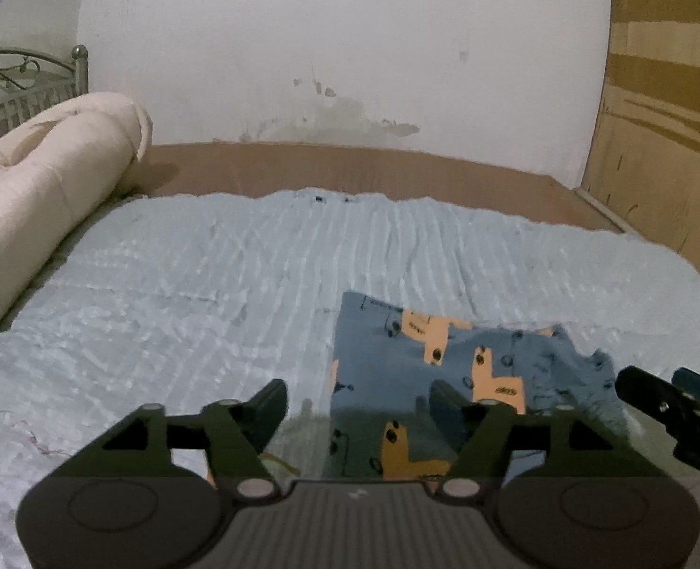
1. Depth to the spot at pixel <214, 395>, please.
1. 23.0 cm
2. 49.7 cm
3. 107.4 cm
1.
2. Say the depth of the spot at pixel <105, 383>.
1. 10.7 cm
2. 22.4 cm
2.
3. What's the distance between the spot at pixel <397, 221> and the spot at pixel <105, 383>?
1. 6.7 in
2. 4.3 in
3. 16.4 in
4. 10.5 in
3.
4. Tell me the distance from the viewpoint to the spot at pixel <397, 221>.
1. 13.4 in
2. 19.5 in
2.
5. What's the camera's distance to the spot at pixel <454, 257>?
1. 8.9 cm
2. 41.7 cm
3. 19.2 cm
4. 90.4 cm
2.
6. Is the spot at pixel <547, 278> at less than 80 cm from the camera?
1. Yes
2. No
1.
